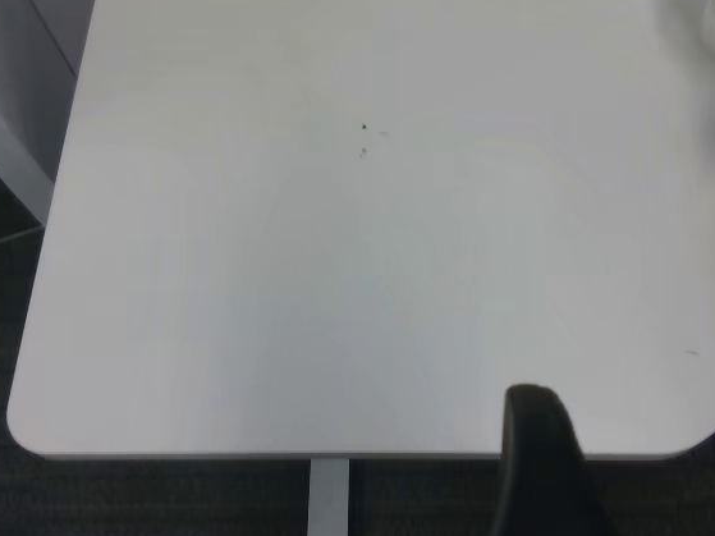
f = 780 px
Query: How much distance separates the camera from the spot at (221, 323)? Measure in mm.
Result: 524
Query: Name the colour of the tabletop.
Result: The tabletop is white.
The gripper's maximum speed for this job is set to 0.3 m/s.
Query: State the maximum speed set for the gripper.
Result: 0.3 m/s
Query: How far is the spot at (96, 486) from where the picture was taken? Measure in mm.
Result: 1342
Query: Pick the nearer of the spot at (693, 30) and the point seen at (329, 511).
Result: spot at (693, 30)
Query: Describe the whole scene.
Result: A white tabletop with a few small dark marks fills most of the view. Dark flooring and a pale bar show below its near edge, and grey surfaces are visible at the left. A dark finger, likely the gripper's, sticks up from the bottom right of centre.
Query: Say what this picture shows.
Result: A mostly bare white tabletop with rounded corners is seen from above, with a dark gripper finger reaching in at the bottom.
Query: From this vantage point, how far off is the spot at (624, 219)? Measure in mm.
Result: 534
